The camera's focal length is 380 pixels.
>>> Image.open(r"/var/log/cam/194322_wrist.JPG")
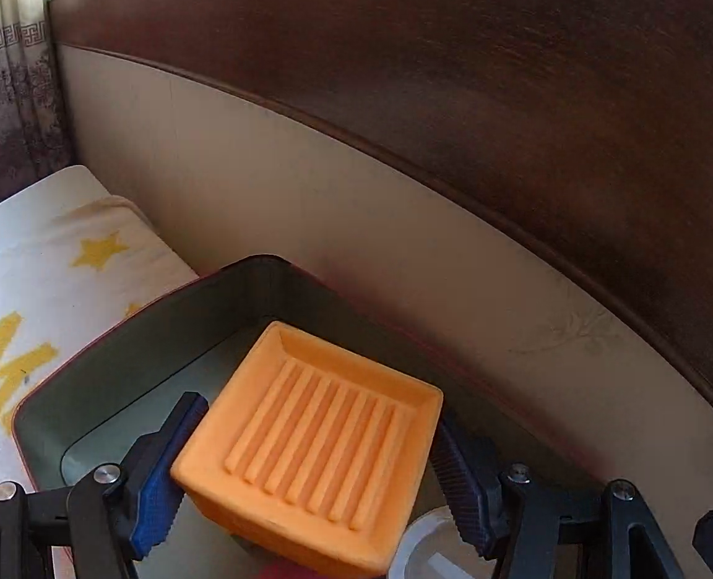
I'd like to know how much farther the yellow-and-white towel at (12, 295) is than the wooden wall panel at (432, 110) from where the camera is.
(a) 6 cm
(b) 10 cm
b

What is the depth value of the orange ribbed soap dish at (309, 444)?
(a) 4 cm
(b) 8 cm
b

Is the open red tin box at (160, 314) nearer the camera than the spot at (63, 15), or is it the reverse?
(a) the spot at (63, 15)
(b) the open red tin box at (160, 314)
b

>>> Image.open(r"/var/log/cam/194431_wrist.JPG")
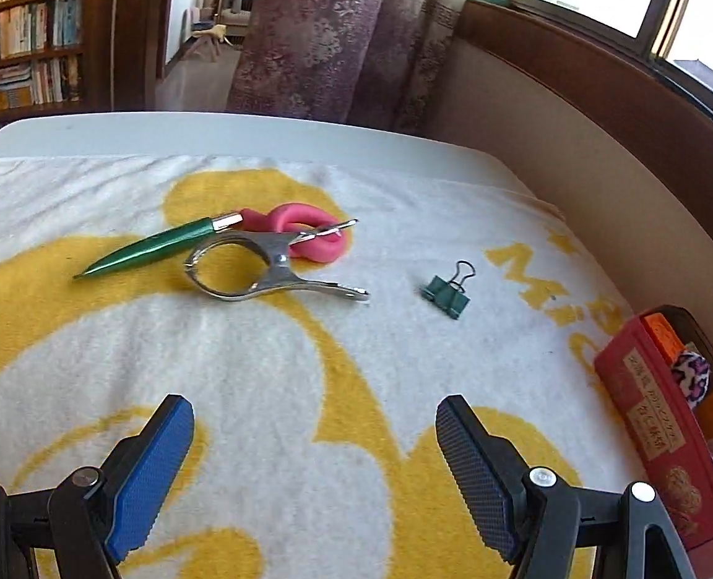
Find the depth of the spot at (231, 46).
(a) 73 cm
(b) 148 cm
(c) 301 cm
c

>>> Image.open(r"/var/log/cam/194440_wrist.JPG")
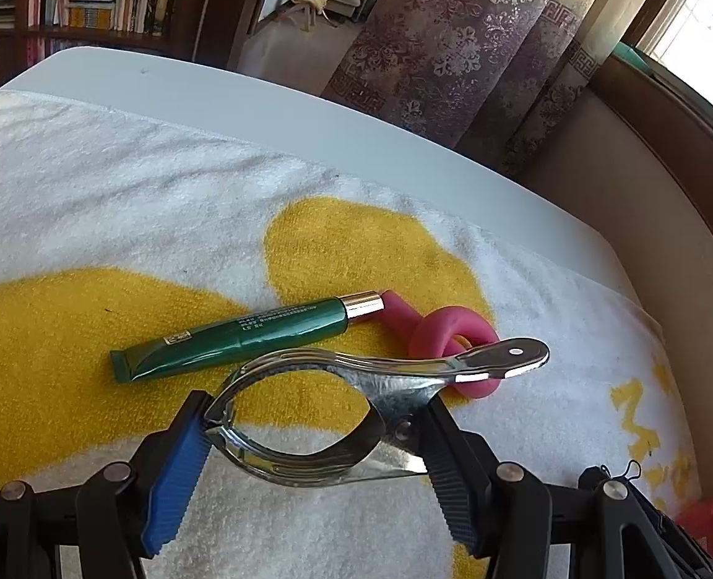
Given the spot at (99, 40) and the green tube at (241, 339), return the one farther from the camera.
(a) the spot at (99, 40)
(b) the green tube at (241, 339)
a

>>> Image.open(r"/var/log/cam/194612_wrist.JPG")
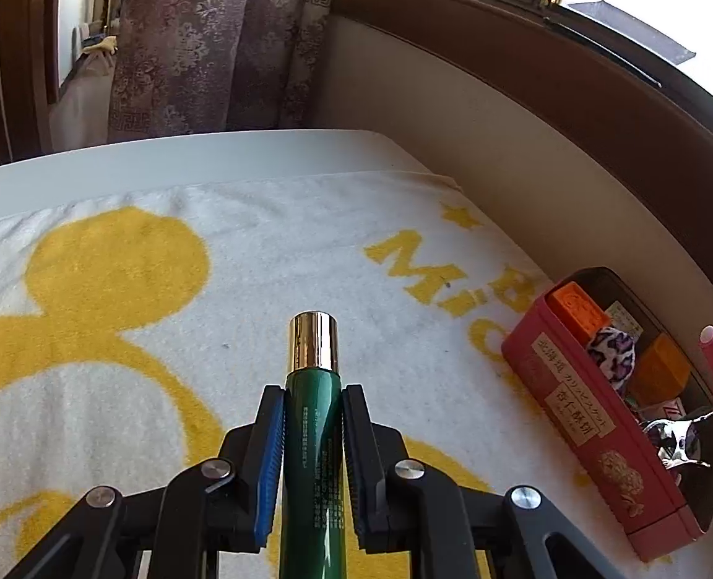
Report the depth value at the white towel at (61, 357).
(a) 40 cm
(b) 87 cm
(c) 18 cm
c

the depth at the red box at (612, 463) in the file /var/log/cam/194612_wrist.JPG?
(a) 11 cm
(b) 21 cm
b

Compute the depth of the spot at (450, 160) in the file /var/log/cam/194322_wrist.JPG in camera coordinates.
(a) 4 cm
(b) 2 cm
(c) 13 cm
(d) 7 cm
c

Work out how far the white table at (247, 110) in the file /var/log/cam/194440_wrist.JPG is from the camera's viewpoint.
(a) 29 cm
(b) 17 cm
a

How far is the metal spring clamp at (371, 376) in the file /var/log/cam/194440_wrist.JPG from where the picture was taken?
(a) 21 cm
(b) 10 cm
b

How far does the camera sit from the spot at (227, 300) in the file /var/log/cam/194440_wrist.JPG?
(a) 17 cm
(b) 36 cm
a

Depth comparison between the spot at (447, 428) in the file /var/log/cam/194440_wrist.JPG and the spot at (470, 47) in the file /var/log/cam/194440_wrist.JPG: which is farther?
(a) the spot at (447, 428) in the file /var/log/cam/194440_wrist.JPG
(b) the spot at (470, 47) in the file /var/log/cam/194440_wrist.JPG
b

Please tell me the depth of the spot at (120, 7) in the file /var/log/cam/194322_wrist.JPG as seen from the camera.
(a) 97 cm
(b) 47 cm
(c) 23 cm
c

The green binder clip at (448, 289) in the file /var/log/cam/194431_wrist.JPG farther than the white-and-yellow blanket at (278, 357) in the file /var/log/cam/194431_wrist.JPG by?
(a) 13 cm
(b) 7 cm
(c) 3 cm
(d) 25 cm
b

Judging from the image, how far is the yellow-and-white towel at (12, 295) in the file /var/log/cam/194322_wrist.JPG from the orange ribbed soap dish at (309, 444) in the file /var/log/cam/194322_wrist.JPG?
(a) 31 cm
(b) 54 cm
a

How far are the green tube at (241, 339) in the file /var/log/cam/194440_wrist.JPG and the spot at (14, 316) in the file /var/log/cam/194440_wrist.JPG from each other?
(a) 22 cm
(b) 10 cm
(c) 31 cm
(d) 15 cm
b

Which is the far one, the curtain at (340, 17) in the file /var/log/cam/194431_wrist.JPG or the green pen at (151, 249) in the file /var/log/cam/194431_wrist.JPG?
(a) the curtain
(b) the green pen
a

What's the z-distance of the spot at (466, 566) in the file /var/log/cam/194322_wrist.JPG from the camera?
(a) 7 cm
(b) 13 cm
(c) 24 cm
b

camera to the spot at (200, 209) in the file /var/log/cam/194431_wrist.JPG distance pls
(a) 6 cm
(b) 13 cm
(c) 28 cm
c

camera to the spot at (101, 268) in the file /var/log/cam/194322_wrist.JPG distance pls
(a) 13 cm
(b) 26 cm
b

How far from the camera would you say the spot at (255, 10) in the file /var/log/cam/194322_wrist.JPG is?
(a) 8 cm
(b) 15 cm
b

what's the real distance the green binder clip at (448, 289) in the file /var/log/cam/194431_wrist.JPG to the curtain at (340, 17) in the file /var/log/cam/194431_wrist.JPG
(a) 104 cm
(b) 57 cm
b

